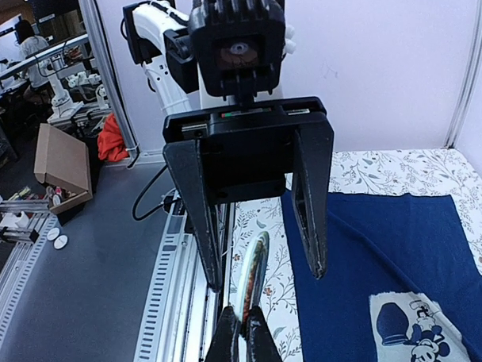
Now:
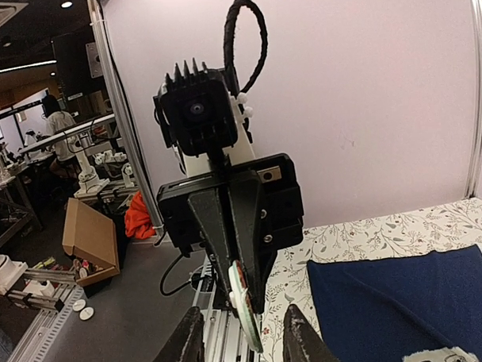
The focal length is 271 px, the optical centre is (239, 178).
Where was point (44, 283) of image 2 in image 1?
[19, 215]
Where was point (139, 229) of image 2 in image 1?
[112, 152]
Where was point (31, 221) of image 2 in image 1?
[6, 152]
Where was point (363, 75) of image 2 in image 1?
[355, 7]
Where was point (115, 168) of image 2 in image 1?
[90, 91]
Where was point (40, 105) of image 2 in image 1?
[13, 32]
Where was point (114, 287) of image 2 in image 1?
[87, 213]
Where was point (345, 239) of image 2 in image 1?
hidden
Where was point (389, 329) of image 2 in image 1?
[358, 266]
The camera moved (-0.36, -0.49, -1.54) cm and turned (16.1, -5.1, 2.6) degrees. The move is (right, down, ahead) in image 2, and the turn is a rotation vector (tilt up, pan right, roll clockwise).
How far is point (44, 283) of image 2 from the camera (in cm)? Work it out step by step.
Match in image 1: (19, 215)
Lens distortion: too large to triangulate
Depth ≈ 64.8 cm
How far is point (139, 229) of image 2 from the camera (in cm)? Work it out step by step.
Match in image 1: (112, 152)
Lens distortion: too large to triangulate
Depth ≈ 79.6 cm
